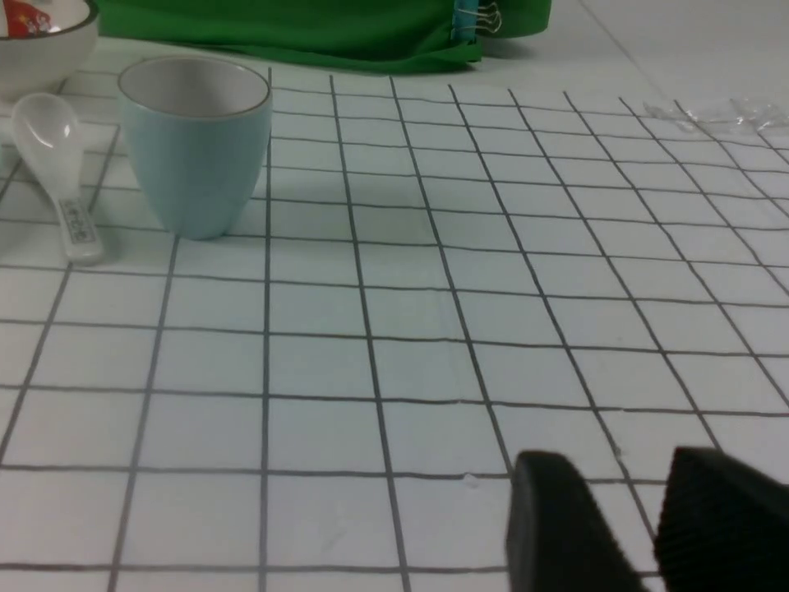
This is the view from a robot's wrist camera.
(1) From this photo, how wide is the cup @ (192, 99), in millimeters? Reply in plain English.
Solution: The real-world width of the cup @ (192, 99) is close to 66 millimeters.
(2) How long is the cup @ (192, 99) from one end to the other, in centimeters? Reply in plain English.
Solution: In real life, the cup @ (192, 99) is about 9.4 centimeters long.
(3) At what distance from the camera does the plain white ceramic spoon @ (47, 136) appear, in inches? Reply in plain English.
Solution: Seen from the camera, the plain white ceramic spoon @ (47, 136) lies at a depth of 16.6 inches.
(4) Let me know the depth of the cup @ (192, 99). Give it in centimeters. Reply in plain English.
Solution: The cup @ (192, 99) is at a depth of 38.8 centimeters.
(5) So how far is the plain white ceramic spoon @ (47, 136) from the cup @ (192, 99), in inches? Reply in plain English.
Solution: The distance separating the plain white ceramic spoon @ (47, 136) and the cup @ (192, 99) is roughly 3.8 inches.
